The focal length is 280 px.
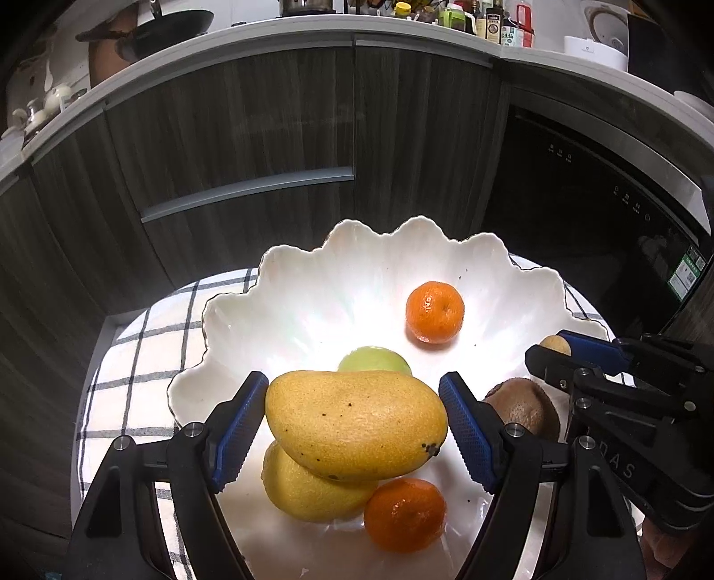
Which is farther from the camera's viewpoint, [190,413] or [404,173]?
[404,173]

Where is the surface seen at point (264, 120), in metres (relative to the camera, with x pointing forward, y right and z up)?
(0.484, -0.196, 0.404)

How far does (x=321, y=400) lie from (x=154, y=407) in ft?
0.61

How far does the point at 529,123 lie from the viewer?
44.6 centimetres

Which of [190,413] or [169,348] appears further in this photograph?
[169,348]

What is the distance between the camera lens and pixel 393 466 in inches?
3.48

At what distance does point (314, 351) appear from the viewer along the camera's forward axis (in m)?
0.21

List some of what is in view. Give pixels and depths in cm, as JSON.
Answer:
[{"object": "green apple", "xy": [374, 358], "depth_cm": 15.7}, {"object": "lemon", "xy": [307, 495], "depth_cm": 10.2}, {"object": "yellow mango", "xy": [358, 428], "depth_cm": 9.2}, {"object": "small round tan fruit", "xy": [552, 344], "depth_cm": 13.0}, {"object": "checked cloth", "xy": [138, 356], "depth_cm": 21.1}, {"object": "orange", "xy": [404, 516], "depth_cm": 10.4}]

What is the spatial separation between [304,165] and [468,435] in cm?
65.6

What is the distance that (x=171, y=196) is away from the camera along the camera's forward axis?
0.55 metres

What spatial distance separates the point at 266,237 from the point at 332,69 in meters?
0.47

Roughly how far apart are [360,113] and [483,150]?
1.190ft

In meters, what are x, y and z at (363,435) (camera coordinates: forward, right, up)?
(0.090, 0.003, -0.047)

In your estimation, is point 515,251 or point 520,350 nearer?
point 520,350

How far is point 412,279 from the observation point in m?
0.23

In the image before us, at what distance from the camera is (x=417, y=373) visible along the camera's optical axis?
0.20 metres

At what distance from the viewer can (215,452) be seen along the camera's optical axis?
0.06 meters

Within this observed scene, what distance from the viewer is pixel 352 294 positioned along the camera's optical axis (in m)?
0.23
